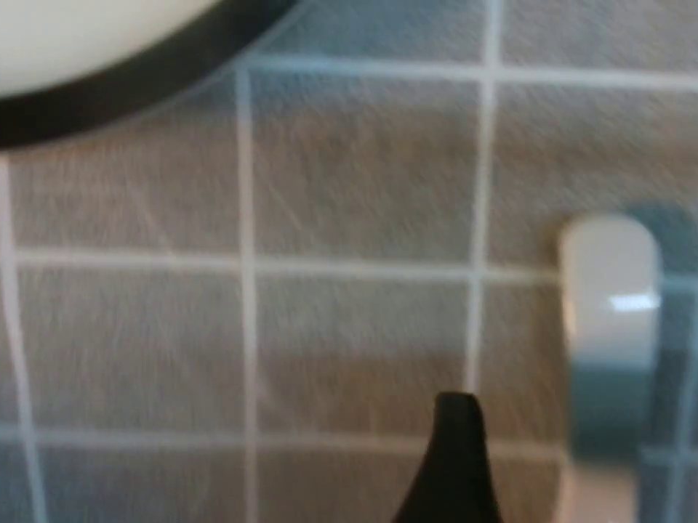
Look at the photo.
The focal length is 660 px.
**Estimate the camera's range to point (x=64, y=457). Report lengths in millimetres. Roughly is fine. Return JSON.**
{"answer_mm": 151}

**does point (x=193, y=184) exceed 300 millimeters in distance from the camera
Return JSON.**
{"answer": false}

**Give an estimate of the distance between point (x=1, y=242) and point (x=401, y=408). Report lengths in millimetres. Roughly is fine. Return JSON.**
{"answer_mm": 89}

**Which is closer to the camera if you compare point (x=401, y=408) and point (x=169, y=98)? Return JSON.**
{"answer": "point (x=169, y=98)"}

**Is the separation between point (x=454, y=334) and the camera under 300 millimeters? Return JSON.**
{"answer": true}

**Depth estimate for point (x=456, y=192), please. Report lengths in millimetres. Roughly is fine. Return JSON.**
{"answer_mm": 132}

